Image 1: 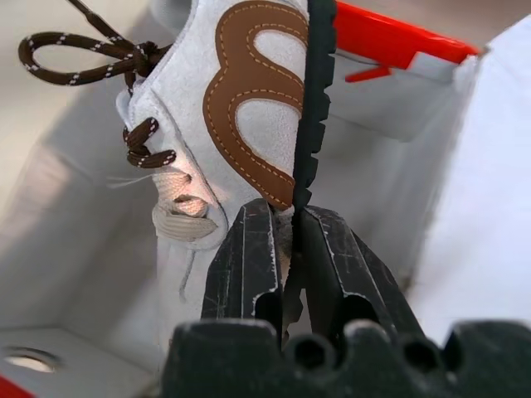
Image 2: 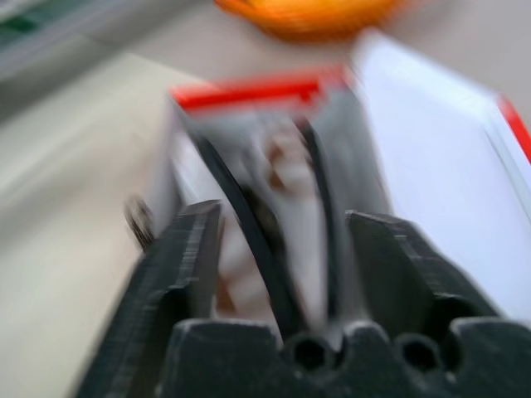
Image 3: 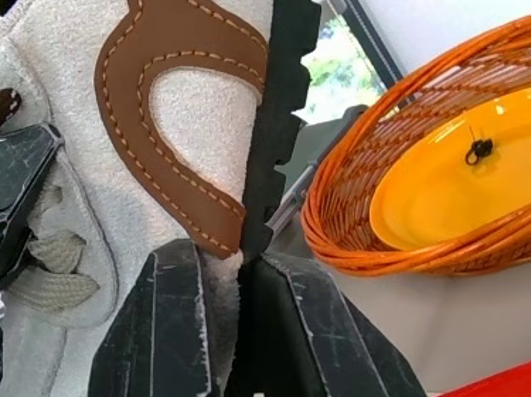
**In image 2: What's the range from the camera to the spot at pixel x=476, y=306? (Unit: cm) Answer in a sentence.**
I'd estimate 6.5 centimeters.

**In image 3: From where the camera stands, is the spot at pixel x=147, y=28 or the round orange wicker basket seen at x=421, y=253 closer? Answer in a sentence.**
It looks like the spot at pixel x=147, y=28 is nearer.

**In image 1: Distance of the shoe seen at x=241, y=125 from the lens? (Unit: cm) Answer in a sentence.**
That's 10.2 centimeters.

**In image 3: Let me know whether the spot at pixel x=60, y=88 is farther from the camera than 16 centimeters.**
nope

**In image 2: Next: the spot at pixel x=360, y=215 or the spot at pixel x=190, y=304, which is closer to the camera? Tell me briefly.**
Closer: the spot at pixel x=190, y=304

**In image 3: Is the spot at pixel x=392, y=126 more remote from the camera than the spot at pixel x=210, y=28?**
yep

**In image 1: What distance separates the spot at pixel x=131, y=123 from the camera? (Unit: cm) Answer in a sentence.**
I'd say 11.2 centimeters.

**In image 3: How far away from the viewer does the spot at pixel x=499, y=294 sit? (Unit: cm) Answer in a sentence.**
I'd say 38.8 centimeters.

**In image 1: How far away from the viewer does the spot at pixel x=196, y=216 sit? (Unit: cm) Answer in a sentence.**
It's 11.1 centimeters away.

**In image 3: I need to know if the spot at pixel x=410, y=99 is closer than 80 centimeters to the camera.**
yep

